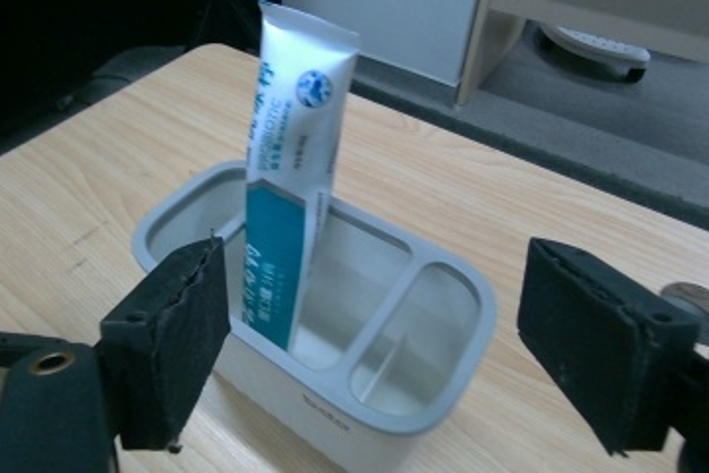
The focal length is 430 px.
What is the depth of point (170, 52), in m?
1.580
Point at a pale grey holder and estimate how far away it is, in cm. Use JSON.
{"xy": [369, 379], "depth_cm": 25.2}
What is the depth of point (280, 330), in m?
0.214
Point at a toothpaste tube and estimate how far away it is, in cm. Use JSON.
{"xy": [308, 48], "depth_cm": 14.6}
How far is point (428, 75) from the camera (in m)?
1.432
